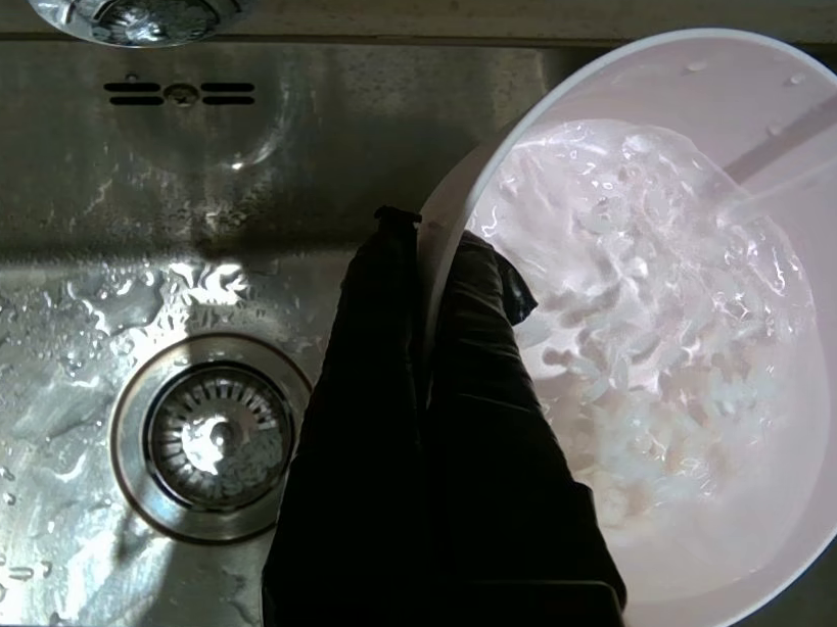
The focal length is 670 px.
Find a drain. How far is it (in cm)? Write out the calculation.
Position in the image: (214, 399)
Edges: (176, 535), (231, 335)
Size in pixels = sqrt((231 - 176)**2 + (535 - 335)**2) = 207 px
True size ~ 11.7 cm
Distance = focal length * true size / size in pixels = 670 * 11.7 / 207 = 37.9 cm
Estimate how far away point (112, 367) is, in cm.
38.2
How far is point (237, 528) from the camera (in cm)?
37.8
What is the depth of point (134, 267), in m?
0.390
